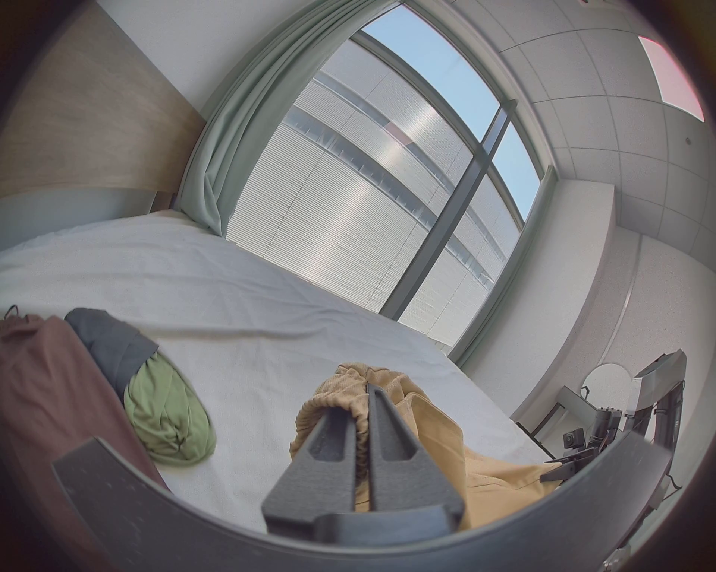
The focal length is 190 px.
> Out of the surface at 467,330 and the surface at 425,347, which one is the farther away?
surface at 467,330
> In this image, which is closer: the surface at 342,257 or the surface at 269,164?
surface at 269,164
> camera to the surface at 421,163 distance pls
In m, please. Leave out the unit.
1.23
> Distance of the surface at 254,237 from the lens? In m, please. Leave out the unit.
1.00
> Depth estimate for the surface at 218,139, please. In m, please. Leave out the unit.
0.63
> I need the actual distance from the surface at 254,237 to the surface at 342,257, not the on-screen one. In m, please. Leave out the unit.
0.56
